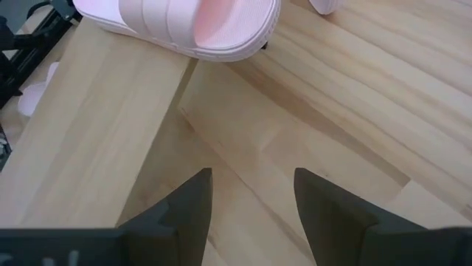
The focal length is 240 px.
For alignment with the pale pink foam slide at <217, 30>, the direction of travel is left.
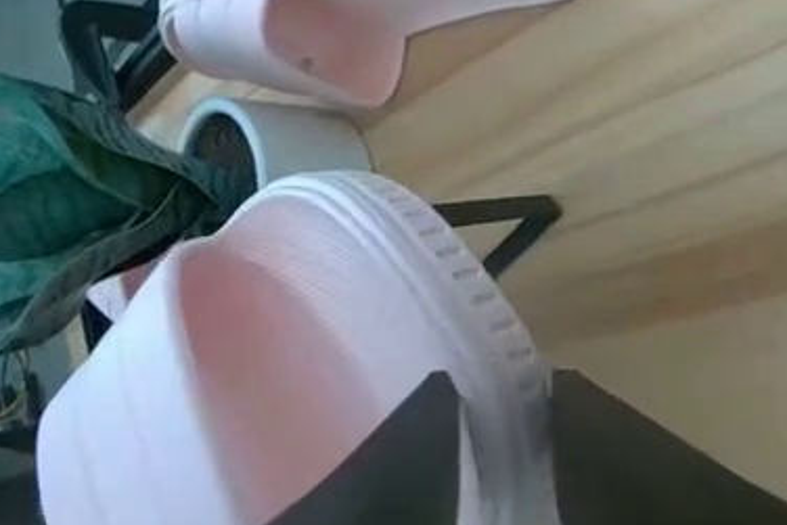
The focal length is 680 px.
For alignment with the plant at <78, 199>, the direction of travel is left.
